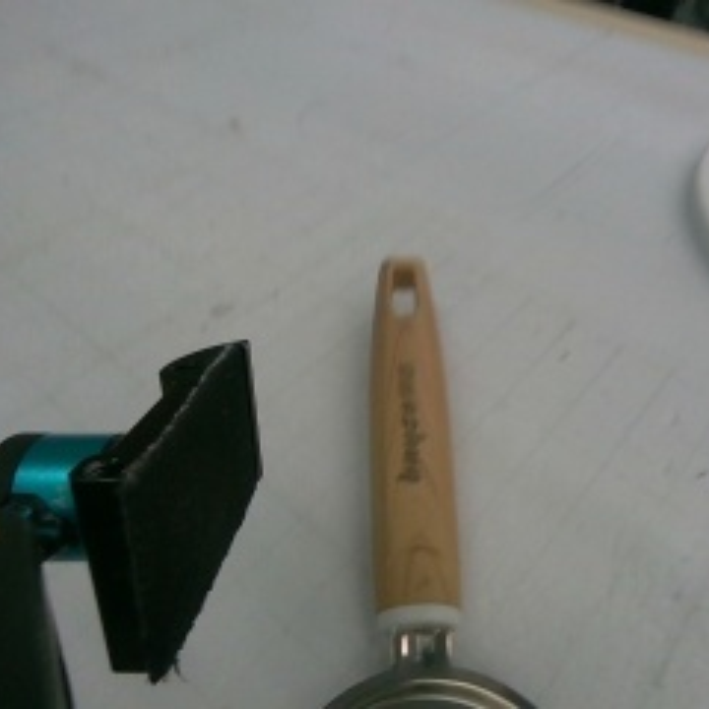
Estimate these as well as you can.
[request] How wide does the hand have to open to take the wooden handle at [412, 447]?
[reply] Approximately 21 millimetres
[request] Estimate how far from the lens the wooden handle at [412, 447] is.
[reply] Approximately 174 millimetres
